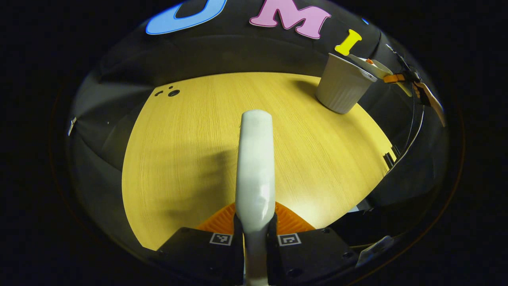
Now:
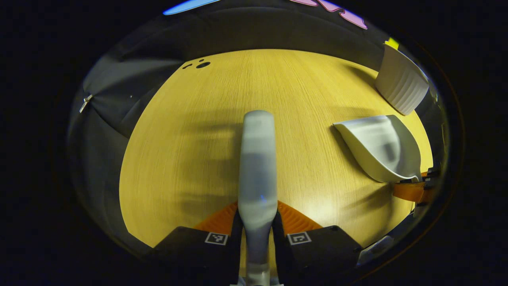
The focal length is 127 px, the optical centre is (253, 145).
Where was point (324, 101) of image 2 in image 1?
hidden
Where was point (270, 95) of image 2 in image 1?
[232, 118]
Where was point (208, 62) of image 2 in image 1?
[178, 90]
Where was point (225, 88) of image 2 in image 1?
[198, 115]
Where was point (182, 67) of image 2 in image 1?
[154, 94]
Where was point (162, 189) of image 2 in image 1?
[170, 194]
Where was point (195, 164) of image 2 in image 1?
[192, 171]
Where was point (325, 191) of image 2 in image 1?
[279, 174]
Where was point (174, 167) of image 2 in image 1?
[176, 176]
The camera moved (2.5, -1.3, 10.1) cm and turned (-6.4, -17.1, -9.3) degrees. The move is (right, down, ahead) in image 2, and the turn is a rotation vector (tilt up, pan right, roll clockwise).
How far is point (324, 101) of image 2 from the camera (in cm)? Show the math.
Match in image 1: hidden, so can't triangulate
Depth by eye ≈ 20.1 cm
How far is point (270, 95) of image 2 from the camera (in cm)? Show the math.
Match in image 1: (232, 118)
Lens distortion: too large to triangulate
Depth by eye ≈ 21.3 cm
